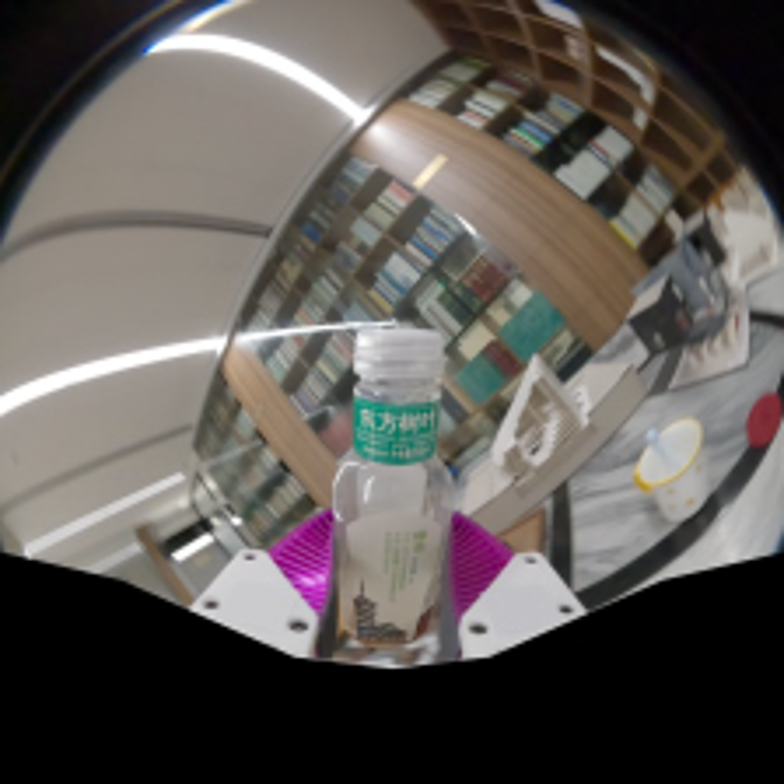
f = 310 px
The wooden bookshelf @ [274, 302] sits 286.0 centimeters from the camera.
